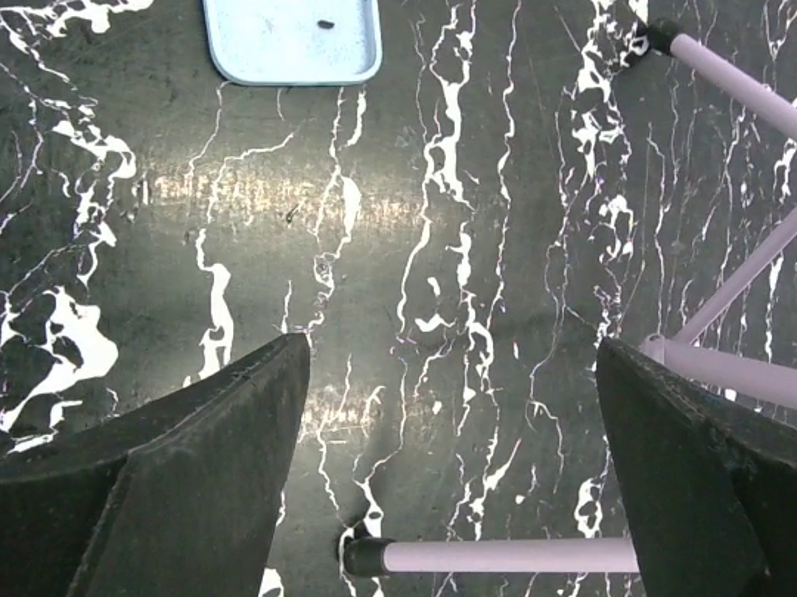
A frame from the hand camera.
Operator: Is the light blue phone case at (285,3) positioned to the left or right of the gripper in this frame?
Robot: left
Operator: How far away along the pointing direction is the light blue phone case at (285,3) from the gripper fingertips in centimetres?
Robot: 17.8cm
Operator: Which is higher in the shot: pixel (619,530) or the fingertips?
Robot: the fingertips
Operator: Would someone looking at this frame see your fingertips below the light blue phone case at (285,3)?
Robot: yes
